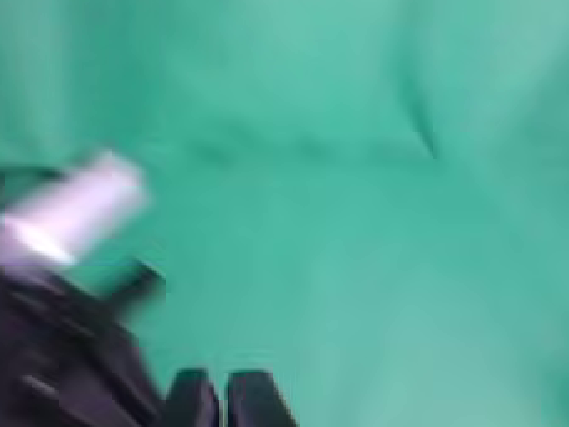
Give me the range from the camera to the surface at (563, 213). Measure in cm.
approx. 85.2 cm
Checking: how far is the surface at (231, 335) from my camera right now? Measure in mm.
approx. 677 mm
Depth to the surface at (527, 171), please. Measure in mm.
approx. 913 mm
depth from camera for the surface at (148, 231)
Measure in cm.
approx. 78.0 cm
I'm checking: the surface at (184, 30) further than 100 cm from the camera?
no
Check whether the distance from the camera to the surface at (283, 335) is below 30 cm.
no
